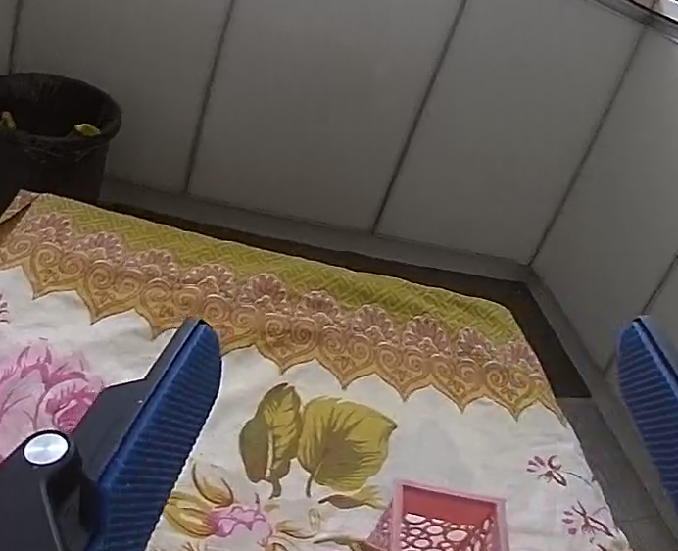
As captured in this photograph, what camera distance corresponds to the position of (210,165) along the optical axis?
1137 mm

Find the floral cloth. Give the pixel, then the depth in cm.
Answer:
(52, 413), 42.8 cm

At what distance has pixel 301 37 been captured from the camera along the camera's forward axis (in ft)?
3.30

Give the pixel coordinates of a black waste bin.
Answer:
(47,138)

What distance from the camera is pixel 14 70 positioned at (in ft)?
3.19

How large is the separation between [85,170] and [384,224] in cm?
64.6

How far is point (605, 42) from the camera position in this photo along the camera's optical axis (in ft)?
3.49

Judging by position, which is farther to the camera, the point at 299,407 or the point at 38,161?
the point at 38,161

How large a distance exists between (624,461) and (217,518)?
88.4 cm

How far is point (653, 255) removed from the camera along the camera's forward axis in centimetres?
99.6

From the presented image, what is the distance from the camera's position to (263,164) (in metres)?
1.15

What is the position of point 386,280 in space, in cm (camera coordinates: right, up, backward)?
(5.5, -0.6, -70.7)

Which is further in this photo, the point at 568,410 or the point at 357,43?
the point at 568,410

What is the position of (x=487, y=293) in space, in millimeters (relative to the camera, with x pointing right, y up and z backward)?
(340, -46, -1370)

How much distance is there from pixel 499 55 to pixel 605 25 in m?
0.24

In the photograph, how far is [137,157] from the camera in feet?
3.64

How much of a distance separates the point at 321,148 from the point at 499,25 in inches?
16.29

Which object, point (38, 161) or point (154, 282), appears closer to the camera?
point (154, 282)

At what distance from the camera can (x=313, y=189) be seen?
1.20 meters
